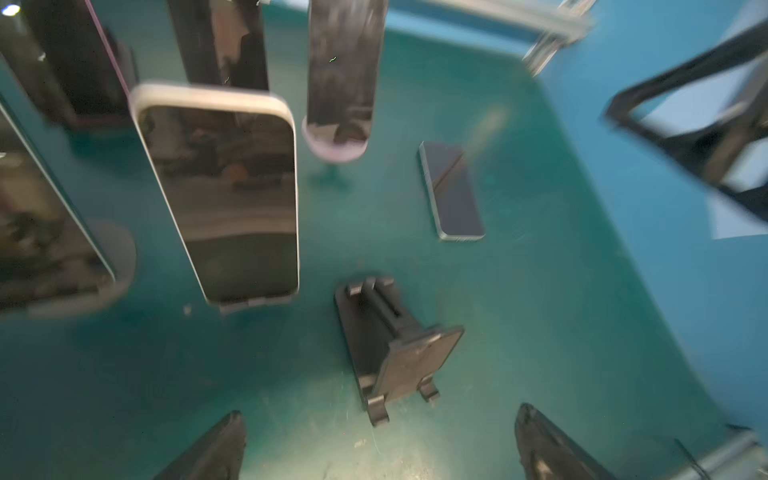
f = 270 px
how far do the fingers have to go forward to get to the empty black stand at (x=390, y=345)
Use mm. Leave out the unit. 84
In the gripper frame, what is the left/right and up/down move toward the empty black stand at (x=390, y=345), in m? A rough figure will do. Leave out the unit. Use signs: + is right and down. (0.01, 0.04)
